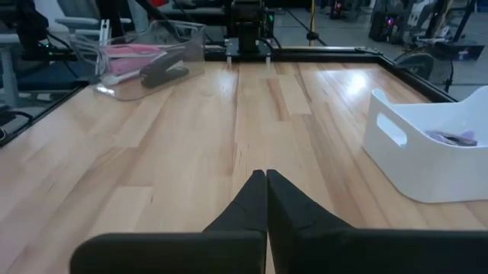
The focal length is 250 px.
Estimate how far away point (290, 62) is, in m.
0.687
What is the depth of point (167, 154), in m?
0.342
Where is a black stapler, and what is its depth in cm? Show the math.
Pixel: (156, 75)
Edge pixels: (158, 58), (167, 81)
Span in pixels = √((167 − 158)² + (81 − 58)²) = 25 px
Actual span ≈ 5.3 cm
Depth = focal length × actual span ÷ span in pixels = 250 × 5.3 ÷ 25 = 53.0 cm
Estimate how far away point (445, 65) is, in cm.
208.4
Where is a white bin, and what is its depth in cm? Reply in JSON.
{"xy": [436, 171], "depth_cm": 24.0}
